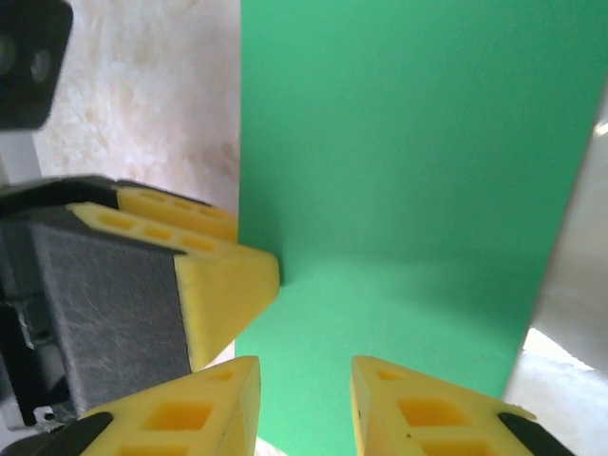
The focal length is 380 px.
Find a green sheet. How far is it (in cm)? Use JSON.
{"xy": [416, 130], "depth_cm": 10.1}
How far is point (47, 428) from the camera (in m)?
0.105
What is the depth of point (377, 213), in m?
0.109
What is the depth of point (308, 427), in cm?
15.1
